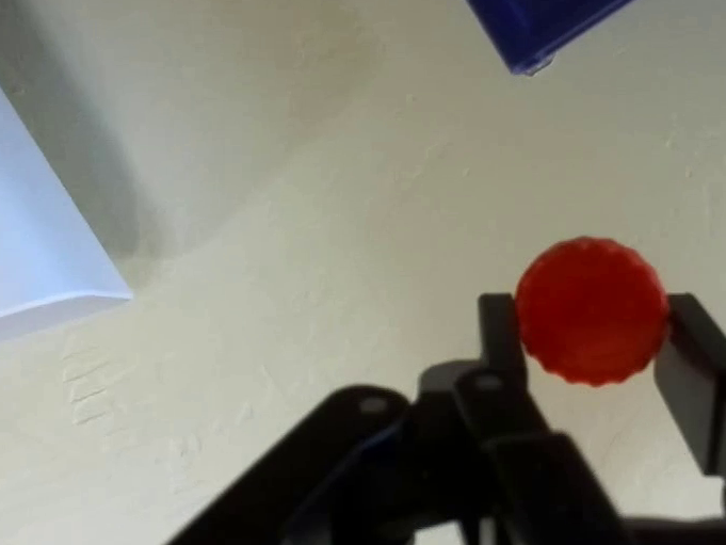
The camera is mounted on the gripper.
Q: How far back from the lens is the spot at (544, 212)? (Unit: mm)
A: 368 millimetres
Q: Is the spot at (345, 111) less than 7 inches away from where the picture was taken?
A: no
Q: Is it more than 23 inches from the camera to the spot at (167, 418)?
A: no
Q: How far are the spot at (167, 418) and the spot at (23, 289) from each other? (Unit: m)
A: 0.151 metres
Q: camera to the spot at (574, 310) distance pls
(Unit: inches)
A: 5.9 inches
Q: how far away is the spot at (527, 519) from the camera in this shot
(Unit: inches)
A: 3.4 inches
